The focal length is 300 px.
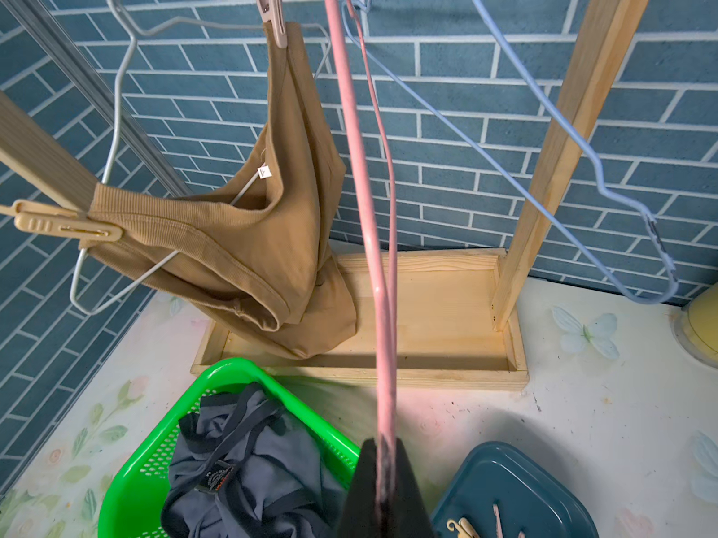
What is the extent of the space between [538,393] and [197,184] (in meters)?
0.851

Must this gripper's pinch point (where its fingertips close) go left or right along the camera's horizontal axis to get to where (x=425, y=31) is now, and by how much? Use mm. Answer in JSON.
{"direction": "right", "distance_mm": 72}

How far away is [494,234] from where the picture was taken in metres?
0.551

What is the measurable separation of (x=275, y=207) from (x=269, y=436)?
28.7 cm

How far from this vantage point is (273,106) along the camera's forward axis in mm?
315

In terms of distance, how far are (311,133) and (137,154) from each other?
55.3 centimetres

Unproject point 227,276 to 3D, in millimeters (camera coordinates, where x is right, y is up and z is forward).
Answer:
(-142, -8, 340)

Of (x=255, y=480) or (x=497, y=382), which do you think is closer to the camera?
(x=255, y=480)

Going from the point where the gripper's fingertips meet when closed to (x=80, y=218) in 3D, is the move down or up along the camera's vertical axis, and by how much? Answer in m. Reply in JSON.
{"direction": "up", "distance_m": 0.089}

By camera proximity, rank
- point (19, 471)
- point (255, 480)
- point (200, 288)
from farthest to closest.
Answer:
point (19, 471) → point (255, 480) → point (200, 288)

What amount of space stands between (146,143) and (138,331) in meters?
0.387

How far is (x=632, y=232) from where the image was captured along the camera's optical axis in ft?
1.423

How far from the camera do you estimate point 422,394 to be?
19.73 inches

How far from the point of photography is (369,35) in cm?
37.9

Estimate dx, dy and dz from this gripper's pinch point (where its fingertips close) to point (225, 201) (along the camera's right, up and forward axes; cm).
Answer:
(-14.8, 12.1, 24.3)

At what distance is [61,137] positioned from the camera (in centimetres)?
59.1

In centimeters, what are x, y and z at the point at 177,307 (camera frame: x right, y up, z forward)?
(-40.6, -8.2, 70.5)

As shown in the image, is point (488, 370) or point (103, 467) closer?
point (488, 370)

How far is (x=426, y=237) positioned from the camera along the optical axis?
633mm

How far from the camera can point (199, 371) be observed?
544 mm

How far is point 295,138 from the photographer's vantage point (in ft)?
1.147

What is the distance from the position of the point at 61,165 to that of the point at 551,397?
698mm

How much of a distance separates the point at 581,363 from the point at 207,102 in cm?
77.0

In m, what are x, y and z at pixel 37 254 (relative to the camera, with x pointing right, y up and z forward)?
(-0.587, 0.024, 0.591)

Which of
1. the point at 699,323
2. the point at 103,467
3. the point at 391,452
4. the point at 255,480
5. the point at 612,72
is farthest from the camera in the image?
the point at 103,467

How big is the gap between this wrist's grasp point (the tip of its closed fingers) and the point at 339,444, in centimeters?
35.1
